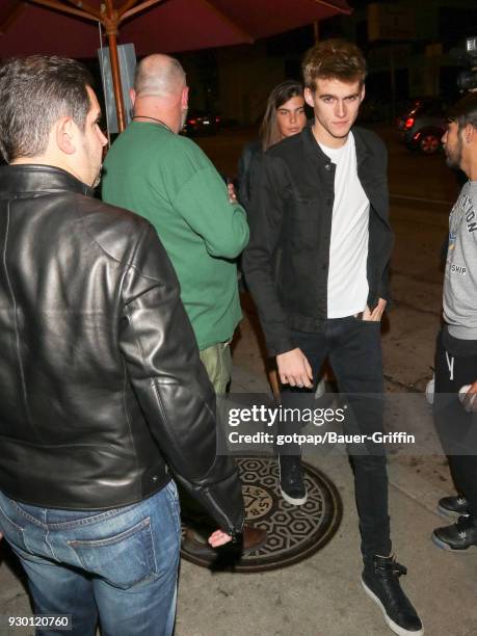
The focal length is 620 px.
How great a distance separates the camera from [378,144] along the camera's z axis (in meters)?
3.14

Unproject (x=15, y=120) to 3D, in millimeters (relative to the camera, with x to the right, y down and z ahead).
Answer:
(-590, -523, 1629)

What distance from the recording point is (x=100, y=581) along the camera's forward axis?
1913 millimetres

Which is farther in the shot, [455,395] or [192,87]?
[192,87]

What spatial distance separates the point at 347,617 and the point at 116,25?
4198mm

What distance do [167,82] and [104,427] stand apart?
69.7 inches

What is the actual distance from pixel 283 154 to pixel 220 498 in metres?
1.77

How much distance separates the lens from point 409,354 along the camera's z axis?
18.4 feet

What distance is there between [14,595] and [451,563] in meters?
2.23

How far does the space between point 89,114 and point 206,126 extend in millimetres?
33065

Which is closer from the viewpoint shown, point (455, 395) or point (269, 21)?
point (455, 395)

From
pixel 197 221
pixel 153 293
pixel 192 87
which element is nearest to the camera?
pixel 153 293

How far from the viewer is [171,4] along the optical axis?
5199 millimetres

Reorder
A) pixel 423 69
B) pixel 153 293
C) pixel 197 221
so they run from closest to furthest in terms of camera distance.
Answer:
1. pixel 153 293
2. pixel 197 221
3. pixel 423 69

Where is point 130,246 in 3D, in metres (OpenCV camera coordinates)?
(-0.28, -0.19, 1.61)

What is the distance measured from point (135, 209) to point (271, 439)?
2.24m

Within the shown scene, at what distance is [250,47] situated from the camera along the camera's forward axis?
144 feet

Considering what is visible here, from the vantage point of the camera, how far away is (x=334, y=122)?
2875mm

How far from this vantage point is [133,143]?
8.91ft

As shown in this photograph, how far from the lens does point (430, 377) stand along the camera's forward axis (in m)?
5.17

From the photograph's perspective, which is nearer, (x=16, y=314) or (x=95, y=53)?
(x=16, y=314)

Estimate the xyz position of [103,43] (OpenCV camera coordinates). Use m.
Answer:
(-1.23, -2.49, 5.60)

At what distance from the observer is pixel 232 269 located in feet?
9.96
